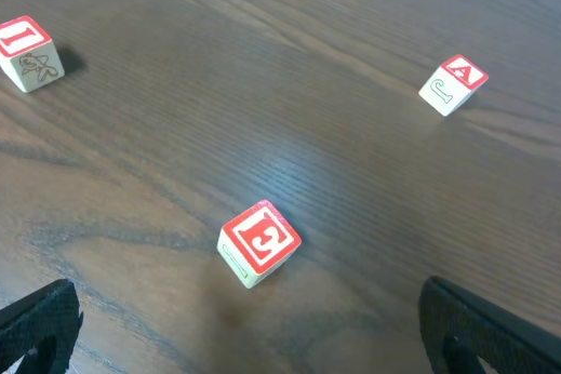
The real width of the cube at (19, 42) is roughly 3.5 cm.
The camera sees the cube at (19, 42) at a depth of 21.3 cm.
